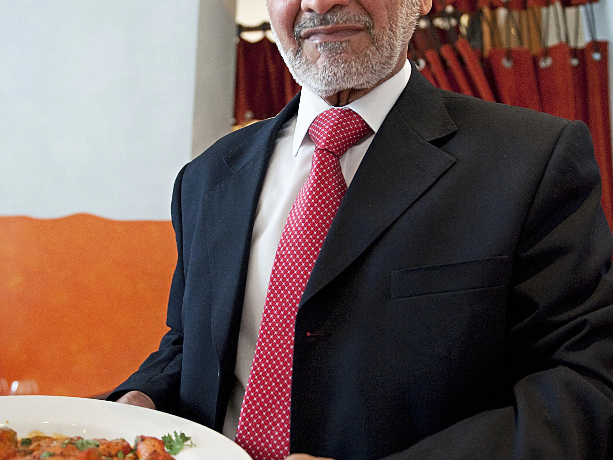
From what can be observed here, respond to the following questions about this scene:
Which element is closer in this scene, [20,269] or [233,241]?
[233,241]

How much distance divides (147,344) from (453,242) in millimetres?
1932

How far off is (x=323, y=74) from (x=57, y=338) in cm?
202

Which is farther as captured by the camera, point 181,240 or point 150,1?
point 150,1

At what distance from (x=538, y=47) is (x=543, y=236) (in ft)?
7.55

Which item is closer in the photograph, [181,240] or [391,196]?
[391,196]

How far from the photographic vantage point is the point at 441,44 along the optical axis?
2891 mm

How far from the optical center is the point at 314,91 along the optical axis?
1057mm

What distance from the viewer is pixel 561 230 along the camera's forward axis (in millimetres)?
850

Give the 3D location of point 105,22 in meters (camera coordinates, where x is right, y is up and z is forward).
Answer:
(-0.78, 0.80, 2.65)

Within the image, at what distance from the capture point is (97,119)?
263 cm

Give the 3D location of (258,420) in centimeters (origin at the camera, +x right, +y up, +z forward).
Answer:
(-6, -25, 91)

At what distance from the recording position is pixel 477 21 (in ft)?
9.47

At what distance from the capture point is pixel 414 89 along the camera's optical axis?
104cm

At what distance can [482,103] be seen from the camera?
3.33ft

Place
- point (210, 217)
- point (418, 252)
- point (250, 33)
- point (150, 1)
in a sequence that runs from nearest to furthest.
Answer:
point (418, 252) → point (210, 217) → point (150, 1) → point (250, 33)

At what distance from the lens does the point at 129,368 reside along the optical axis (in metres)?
2.59

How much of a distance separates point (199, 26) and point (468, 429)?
2.17m

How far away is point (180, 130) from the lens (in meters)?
2.58

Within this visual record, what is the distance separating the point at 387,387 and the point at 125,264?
193cm

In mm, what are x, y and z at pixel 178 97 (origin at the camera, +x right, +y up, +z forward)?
(-482, 499, 2586)

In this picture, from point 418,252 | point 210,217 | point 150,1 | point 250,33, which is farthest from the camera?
point 250,33

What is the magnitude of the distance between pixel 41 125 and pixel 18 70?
25 cm
